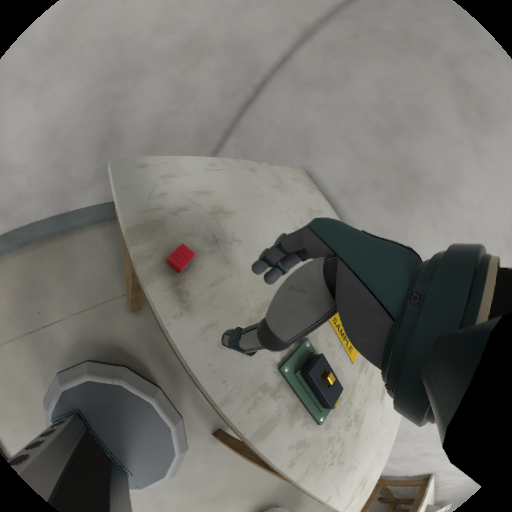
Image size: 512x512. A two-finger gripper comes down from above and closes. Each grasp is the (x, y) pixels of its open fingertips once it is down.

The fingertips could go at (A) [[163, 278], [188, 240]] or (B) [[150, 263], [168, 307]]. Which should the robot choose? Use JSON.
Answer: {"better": "A", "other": "misses"}

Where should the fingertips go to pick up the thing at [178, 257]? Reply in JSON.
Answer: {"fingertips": [[166, 247], [193, 272]]}

